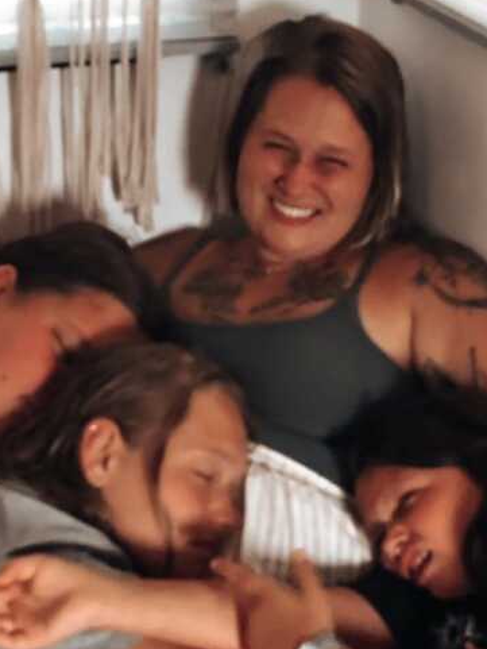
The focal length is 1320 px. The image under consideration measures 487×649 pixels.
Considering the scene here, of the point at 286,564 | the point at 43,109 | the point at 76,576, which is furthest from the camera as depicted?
the point at 43,109

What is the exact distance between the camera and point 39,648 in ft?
3.70

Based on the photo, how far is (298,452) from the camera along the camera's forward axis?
1448 mm

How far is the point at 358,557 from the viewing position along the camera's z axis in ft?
4.49

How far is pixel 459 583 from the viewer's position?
1.31m

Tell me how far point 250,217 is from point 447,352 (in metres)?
0.29

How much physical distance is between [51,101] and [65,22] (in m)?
0.10

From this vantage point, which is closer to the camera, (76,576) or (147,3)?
(76,576)

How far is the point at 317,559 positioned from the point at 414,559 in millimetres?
112

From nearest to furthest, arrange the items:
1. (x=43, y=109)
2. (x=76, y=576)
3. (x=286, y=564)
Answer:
(x=76, y=576) → (x=286, y=564) → (x=43, y=109)

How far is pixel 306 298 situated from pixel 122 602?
57 cm

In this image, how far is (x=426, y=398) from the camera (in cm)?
145

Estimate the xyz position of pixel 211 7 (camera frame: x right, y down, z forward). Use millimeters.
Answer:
(-42, -407, 1745)

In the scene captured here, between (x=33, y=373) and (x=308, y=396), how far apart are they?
1.13 feet

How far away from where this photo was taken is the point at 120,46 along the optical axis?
65.5 inches

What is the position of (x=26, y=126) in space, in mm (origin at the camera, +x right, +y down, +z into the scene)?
(-264, -239, 1622)

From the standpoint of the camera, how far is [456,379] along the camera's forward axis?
1551mm

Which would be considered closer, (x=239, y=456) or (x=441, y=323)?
(x=239, y=456)

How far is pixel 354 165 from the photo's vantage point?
5.26ft

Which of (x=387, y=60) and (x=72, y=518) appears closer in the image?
(x=72, y=518)

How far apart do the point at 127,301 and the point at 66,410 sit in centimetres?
24

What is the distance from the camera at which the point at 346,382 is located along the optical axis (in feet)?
5.14

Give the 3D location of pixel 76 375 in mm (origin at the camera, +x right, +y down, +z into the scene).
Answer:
(-174, 54, 1370)
